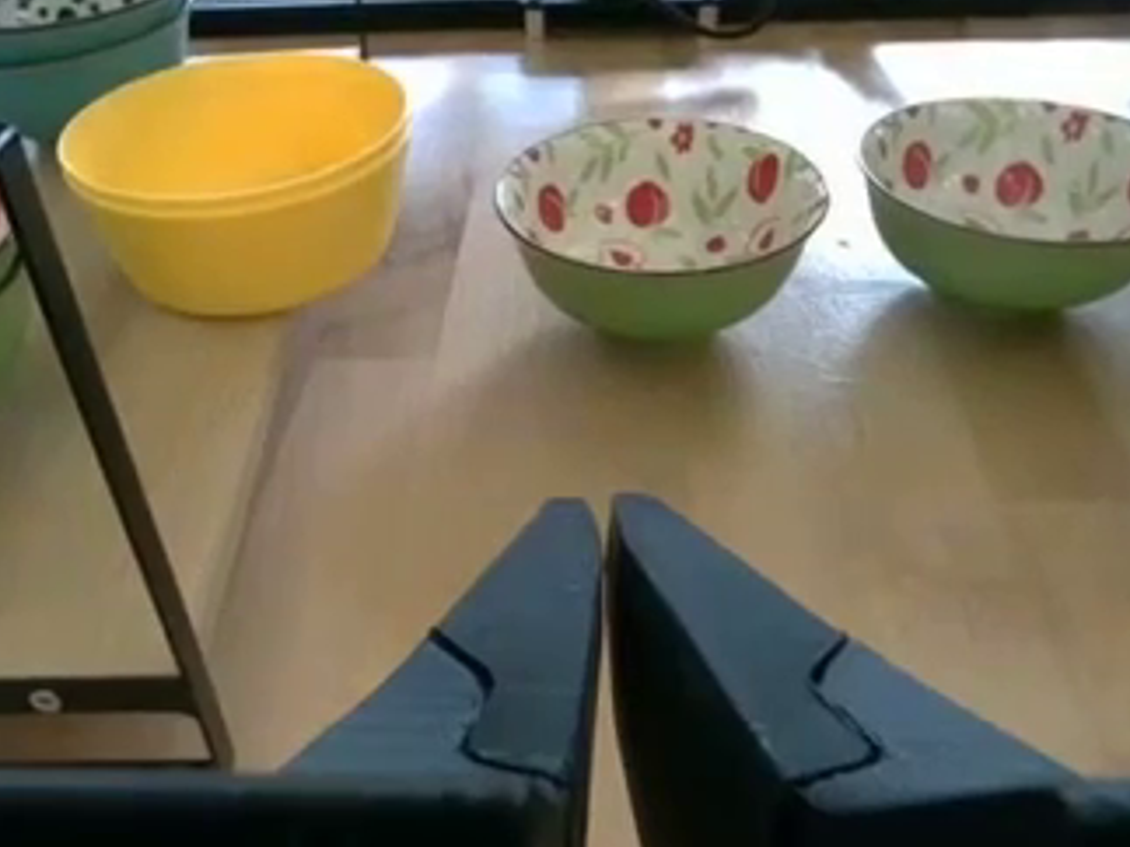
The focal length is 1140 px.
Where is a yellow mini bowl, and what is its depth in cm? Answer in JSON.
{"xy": [246, 131], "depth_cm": 43.0}
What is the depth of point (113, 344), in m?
0.379
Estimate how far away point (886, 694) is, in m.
0.066
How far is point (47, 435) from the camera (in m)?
0.340
